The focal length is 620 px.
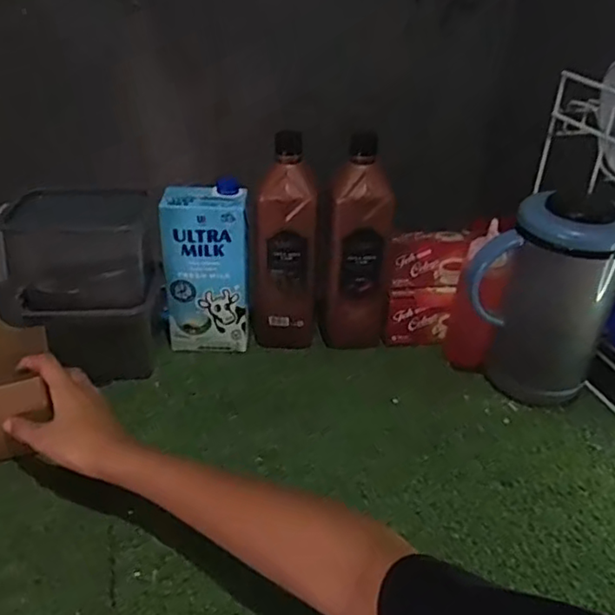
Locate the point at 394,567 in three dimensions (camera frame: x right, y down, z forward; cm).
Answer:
(5.1, 15.2, 36.3)

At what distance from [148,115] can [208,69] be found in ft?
0.683

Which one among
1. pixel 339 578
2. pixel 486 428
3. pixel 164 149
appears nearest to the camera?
pixel 339 578

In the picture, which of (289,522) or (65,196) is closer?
(289,522)

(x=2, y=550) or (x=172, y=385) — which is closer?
(x=2, y=550)

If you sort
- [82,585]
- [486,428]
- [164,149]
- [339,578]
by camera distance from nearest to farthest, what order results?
[339,578] < [82,585] < [486,428] < [164,149]

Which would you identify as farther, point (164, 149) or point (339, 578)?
point (164, 149)

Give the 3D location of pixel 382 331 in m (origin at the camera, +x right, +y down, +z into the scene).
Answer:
(0.095, 0.030, 0.788)

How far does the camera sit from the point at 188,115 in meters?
1.675

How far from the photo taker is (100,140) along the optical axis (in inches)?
67.19

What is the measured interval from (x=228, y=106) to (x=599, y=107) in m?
1.138

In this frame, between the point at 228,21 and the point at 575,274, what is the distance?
4.161 ft

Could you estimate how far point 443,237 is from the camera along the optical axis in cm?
78.3

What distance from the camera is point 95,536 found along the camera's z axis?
540 millimetres

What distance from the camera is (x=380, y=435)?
642 millimetres

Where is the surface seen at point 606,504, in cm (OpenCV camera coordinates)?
(28.1, 18.5, 58.3)

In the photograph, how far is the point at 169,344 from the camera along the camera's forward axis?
0.780m

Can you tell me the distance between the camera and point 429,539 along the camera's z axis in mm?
545

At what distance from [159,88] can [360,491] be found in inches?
54.16

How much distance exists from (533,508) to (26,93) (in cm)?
163.7

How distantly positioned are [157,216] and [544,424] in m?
0.482

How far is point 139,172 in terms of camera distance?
5.725ft

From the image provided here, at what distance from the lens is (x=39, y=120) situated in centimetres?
169.4
